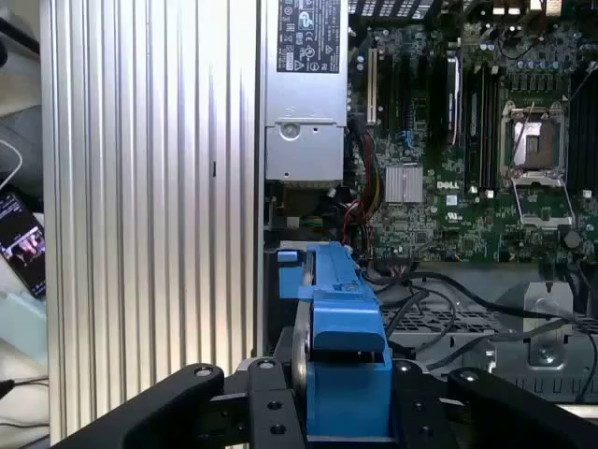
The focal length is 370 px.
> the depth at the motherboard at (467, 139)?
43.6 centimeters
> Is the power supply at (305, 112) nearer the camera than the disk at (342, 318), or is it the reverse?
The disk
> Of point (458, 33) and the ribbed table at (149, 187), which is a longer way from the camera?
The ribbed table at (149, 187)
> What's the camera's distance to point (452, 301)?
46.0 centimeters
> how far is it the disk at (342, 318) to the power supply at (305, 112)
22.7 centimeters
